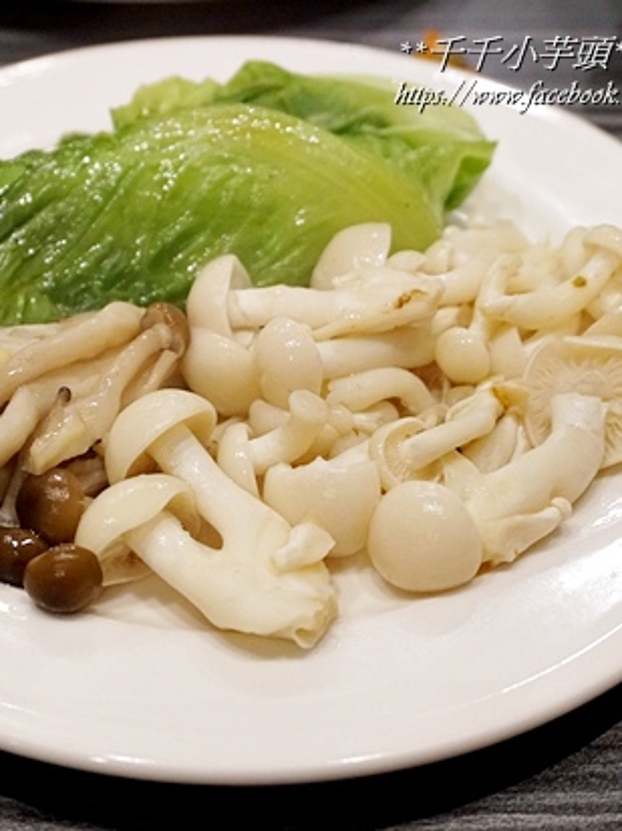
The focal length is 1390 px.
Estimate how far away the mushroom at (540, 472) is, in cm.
28.1
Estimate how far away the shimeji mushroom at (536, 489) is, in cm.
28.1
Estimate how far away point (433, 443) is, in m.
0.274
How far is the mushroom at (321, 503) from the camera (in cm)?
27.7
